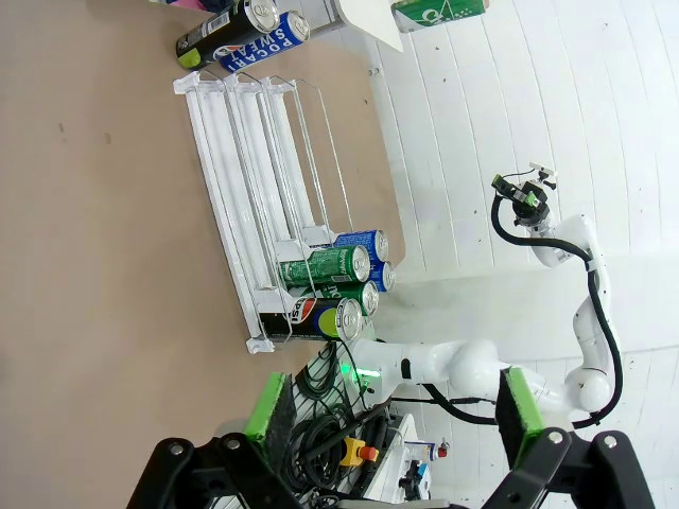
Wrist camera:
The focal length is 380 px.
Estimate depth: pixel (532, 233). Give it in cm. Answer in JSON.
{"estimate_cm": 85.7}
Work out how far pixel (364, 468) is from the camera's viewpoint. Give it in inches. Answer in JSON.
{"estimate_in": 41.1}
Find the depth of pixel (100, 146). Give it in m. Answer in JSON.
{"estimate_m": 0.337}
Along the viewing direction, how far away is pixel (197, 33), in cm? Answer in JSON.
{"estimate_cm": 39.6}
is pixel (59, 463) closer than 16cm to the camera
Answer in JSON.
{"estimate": false}
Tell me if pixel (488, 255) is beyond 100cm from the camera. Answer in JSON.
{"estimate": true}
